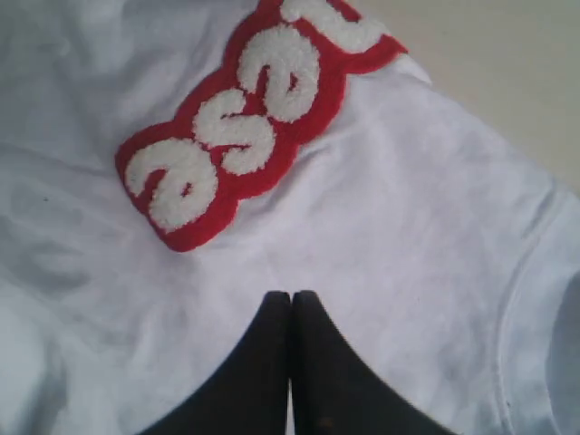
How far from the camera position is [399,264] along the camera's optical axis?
0.708 ft

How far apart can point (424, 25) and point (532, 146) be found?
84mm

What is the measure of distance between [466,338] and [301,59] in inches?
5.89

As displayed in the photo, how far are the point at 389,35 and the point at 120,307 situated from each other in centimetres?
18.4

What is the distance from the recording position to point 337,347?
0.087 m

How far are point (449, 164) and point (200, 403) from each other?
0.188 meters

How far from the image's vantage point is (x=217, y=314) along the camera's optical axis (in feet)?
0.682

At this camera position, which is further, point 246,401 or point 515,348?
point 515,348

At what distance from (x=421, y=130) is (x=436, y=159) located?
0.016 metres

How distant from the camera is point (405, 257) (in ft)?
0.709

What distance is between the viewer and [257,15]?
216 millimetres

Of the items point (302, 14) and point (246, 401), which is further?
point (302, 14)

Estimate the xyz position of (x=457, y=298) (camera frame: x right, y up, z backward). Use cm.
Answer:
(7.9, -4.6, -21.0)

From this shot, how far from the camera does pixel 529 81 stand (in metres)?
0.229

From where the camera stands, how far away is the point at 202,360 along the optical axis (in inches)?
8.10

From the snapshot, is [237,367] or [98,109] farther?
[98,109]

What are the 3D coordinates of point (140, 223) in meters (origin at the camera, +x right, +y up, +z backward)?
(-0.072, -0.012, -0.220)

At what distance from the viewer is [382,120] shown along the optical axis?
8.69 inches

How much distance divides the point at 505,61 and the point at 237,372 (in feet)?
0.725

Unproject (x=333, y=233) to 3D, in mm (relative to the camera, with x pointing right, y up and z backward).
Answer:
(22, -16, -217)

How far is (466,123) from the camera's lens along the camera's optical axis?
22.7cm
